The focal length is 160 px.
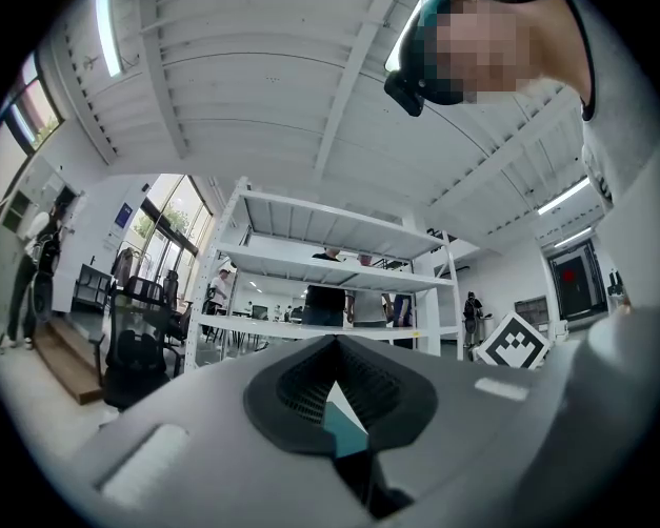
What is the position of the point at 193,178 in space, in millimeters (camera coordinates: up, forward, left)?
(2676, 3698, 4322)

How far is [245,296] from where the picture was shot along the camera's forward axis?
6.49m

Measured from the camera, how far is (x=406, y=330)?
943 millimetres

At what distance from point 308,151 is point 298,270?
4.551 feet

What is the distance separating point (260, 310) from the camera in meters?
3.83

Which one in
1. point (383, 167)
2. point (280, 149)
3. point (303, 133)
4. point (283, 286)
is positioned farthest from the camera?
point (283, 286)

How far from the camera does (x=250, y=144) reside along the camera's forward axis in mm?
1452

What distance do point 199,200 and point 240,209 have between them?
1516 mm

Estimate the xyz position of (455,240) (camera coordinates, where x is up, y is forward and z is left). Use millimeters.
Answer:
(682, 3897, -3671)

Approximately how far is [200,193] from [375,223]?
20.108 feet

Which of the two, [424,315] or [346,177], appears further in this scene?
[346,177]

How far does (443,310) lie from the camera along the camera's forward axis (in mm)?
4410

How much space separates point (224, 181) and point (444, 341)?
8077 millimetres

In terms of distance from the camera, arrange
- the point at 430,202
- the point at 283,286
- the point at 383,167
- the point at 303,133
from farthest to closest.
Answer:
1. the point at 283,286
2. the point at 430,202
3. the point at 383,167
4. the point at 303,133

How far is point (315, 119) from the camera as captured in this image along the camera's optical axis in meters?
1.21

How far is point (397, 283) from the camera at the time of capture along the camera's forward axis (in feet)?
4.12

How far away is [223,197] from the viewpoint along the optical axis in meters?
4.67

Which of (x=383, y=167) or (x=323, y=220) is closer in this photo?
(x=323, y=220)

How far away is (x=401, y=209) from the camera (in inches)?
81.49

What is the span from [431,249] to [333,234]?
1.09 m

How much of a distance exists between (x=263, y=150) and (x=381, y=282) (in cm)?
193.3

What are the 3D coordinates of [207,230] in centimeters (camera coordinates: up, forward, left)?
(123.0, 507.0, 460.9)

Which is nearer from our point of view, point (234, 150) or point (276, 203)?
point (276, 203)
